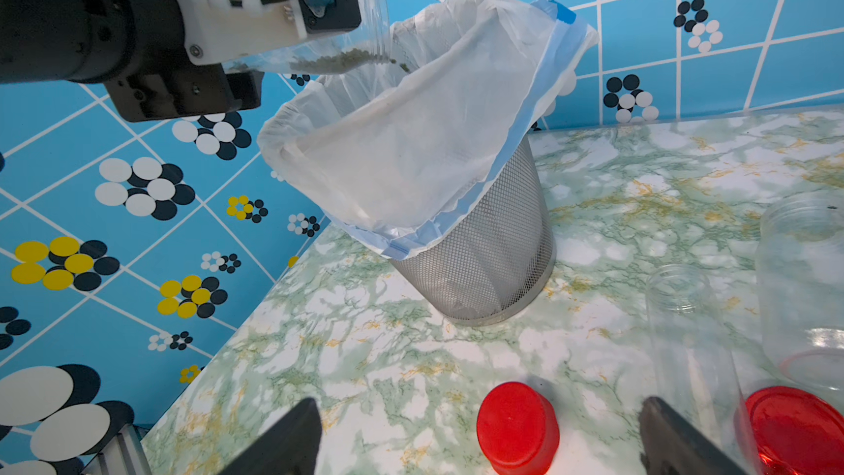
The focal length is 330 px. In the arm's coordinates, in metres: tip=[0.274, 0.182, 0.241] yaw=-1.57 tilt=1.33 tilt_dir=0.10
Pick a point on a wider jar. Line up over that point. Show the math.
Wider jar: pixel (828, 286)
Going straight down, the gripper lands: below the image
Error right in the image ≈ 0.240 m
Error up in the image ≈ 0.147 m
Image right, in the arm's axes = (cos(yaw), sin(yaw)) = (cos(-1.57), sin(-1.57)) = (0.001, -1.000)
Image up, in the arm's axes = (-sin(yaw), cos(yaw)) = (1.000, 0.001)
Move = error right * image right + error up * image up = 0.240 * (0.001, -1.000) + 0.147 * (1.000, 0.001) = (0.147, -0.240) m
Goal = tip + move = (0.274, 0.182) + (0.147, -0.240) = (0.421, -0.058) m
Distance to move = sqrt(0.147^2 + (-0.240)^2) = 0.281 m
Lined up to begin with (within 0.02 m)? 0.281 >= 0.02, so no
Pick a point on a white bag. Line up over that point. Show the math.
White bag: pixel (414, 143)
Going straight down, the gripper lands: below the image
Error right in the image ≈ -0.037 m
Error up in the image ≈ 0.159 m
Image right, in the arm's axes = (cos(yaw), sin(yaw)) = (cos(-1.57), sin(-1.57)) = (0.001, -1.000)
Image up, in the arm's axes = (-sin(yaw), cos(yaw)) = (1.000, 0.001)
Move = error right * image right + error up * image up = -0.037 * (0.001, -1.000) + 0.159 * (1.000, 0.001) = (0.159, 0.037) m
Goal = tip + move = (0.274, 0.182) + (0.159, 0.037) = (0.433, 0.219) m
Distance to move = sqrt(0.159^2 + 0.037^2) = 0.163 m
Lined up to begin with (within 0.02 m)? 0.163 >= 0.02, so no
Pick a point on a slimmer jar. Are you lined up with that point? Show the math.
Slimmer jar: pixel (690, 348)
Going straight down, the gripper lands: below the image
Error right in the image ≈ 0.118 m
Error up in the image ≈ 0.121 m
Image right, in the arm's axes = (cos(yaw), sin(yaw)) = (cos(-1.57), sin(-1.57)) = (0.001, -1.000)
Image up, in the arm's axes = (-sin(yaw), cos(yaw)) = (1.000, 0.001)
Move = error right * image right + error up * image up = 0.118 * (0.001, -1.000) + 0.121 * (1.000, 0.001) = (0.121, -0.118) m
Goal = tip + move = (0.274, 0.182) + (0.121, -0.118) = (0.395, 0.064) m
Distance to move = sqrt(0.121^2 + (-0.118)^2) = 0.169 m
Lined up (within 0.02 m)? 0.169 >= 0.02, so no
